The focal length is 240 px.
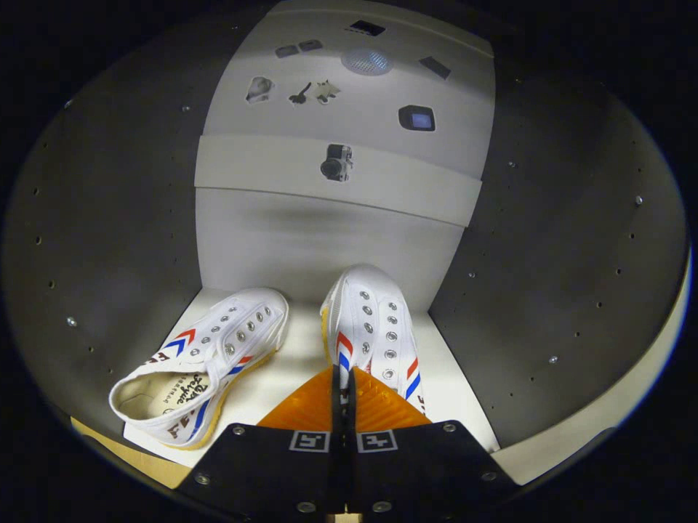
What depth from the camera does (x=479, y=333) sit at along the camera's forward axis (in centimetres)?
21.9

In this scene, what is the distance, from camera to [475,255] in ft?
0.830

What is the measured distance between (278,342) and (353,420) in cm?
16.2

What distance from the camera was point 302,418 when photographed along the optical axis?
80mm

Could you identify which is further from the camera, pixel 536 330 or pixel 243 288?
pixel 243 288

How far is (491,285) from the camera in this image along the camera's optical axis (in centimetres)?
21.8

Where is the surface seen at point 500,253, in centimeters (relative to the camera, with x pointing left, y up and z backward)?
(-15.7, 1.1, -21.2)

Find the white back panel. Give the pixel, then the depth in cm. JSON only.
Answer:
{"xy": [310, 240], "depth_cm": 26.8}

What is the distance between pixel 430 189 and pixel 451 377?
0.246 m

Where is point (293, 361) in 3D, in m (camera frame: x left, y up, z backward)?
(0.056, -0.115, -0.216)

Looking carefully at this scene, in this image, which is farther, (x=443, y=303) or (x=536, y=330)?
(x=443, y=303)

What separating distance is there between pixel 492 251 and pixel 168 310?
357mm

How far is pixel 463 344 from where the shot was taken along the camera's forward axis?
9.48 inches

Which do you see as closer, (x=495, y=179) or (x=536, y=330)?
(x=536, y=330)

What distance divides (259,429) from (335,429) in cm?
3.0

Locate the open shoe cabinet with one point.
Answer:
(113, 240)

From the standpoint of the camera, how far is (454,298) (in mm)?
284

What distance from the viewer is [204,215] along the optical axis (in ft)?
0.781

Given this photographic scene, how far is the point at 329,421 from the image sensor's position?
78mm
